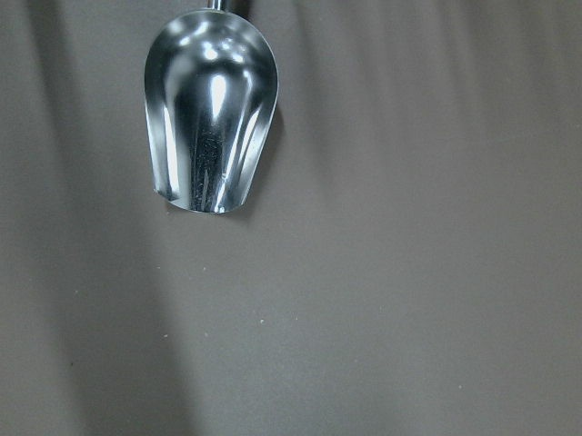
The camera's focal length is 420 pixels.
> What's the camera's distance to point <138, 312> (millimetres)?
339
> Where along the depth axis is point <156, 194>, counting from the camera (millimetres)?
338
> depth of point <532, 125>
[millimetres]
369
